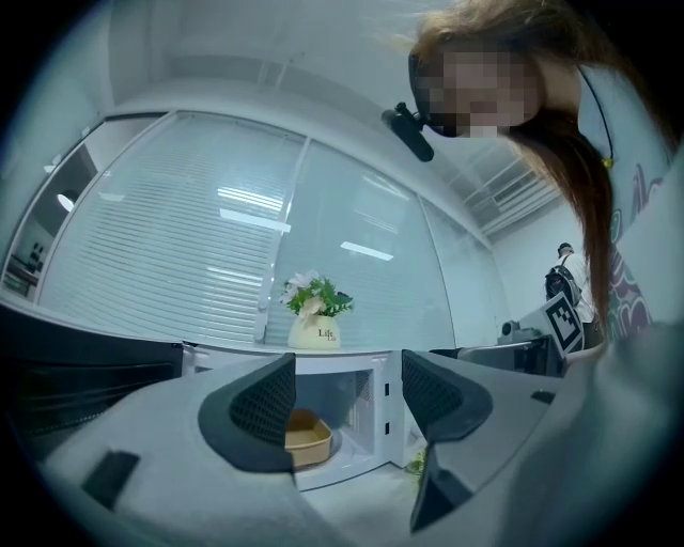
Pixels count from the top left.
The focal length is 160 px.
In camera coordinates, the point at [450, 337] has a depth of 88.0 cm.
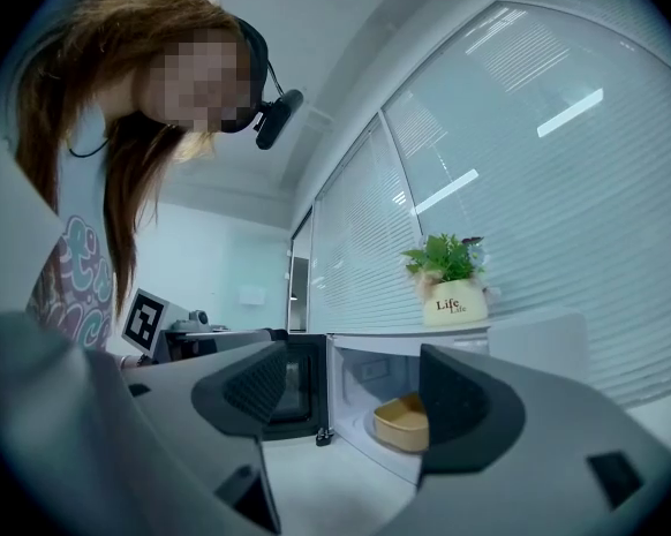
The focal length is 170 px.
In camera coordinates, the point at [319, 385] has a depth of 35.2 cm.
